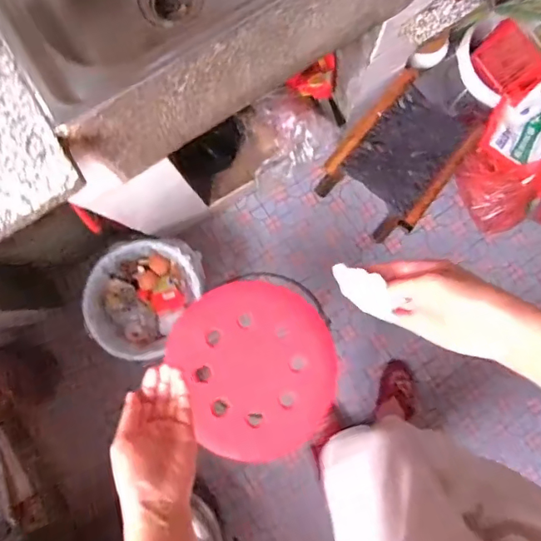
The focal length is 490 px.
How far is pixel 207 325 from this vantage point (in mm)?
917

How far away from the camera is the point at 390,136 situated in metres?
1.069

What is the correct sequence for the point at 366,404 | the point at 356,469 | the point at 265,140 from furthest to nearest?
the point at 366,404 > the point at 265,140 > the point at 356,469

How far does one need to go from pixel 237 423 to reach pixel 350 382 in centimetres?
48.3

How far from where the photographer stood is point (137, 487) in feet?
1.672

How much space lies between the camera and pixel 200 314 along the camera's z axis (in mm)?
917

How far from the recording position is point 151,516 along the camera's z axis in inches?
19.29

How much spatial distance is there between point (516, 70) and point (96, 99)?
92.8 cm

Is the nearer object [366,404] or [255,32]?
[255,32]

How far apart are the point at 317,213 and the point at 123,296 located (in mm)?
551

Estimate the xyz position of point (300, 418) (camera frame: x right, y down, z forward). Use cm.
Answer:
(5.5, 26.0, 92.4)

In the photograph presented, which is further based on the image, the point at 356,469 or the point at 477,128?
the point at 477,128

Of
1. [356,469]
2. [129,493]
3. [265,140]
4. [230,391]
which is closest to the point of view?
[129,493]

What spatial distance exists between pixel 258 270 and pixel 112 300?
0.391 m

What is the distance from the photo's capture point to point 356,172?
1084 mm

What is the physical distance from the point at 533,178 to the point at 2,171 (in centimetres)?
113.8

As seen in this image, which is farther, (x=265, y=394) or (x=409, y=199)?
(x=409, y=199)

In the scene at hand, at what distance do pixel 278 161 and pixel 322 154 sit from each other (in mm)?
115

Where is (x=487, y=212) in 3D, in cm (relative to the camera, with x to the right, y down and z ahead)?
(55.4, -15.2, 123.1)

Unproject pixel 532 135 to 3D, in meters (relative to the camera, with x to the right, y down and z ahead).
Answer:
(0.631, -0.328, 1.135)

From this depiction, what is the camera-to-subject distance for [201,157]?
1.150 metres

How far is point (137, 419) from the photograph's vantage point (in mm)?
565

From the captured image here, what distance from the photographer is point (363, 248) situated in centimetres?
135.4
